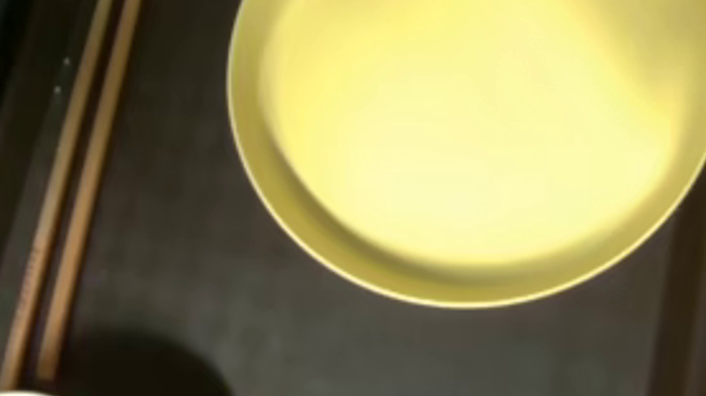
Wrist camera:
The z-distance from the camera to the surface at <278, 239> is 0.337 m.
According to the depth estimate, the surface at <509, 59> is 0.323 m from the camera.
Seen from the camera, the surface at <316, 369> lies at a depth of 0.326 m.
